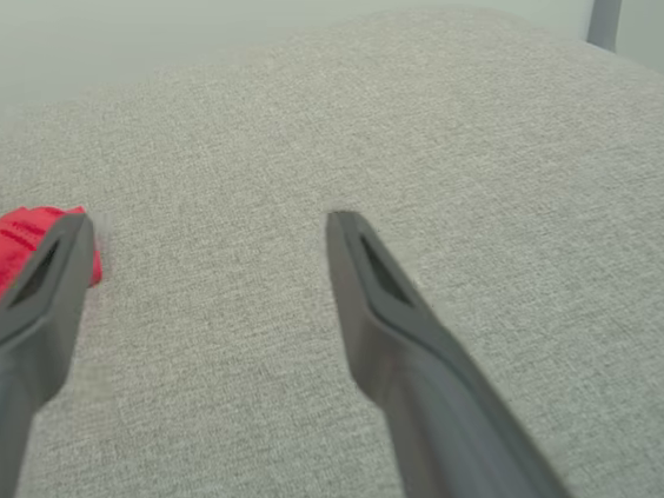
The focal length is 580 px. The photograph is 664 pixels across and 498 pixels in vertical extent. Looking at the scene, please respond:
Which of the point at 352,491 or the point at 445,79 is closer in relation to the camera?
the point at 352,491

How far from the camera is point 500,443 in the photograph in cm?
7.3

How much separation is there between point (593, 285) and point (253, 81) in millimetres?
244

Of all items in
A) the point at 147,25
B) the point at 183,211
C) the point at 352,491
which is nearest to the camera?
the point at 352,491

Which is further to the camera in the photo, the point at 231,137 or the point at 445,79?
the point at 445,79

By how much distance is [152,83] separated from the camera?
410 millimetres

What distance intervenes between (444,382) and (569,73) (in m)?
0.355

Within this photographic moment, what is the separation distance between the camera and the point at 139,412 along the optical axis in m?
0.202

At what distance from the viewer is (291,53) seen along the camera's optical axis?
43.4 centimetres

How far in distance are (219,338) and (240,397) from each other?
0.027 meters

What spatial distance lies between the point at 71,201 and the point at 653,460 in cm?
25.6

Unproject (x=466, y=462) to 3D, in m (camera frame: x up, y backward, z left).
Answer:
(-0.023, -0.071, -0.014)

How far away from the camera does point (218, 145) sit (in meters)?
0.326

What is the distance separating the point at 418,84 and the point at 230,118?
11.9cm

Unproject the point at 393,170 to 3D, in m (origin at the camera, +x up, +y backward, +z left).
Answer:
(0.039, -0.303, -0.030)

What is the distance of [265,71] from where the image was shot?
0.408 metres

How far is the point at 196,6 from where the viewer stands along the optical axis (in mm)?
697

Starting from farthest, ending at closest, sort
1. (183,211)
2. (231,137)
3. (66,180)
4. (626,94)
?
1. (626,94)
2. (231,137)
3. (66,180)
4. (183,211)

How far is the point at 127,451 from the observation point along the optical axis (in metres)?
0.192

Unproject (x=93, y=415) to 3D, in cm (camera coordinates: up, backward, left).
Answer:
(-6.0, -20.0, 8.3)

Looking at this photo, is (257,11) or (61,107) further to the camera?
(257,11)

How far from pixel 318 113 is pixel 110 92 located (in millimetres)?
171

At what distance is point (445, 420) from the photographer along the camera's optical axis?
0.247 ft
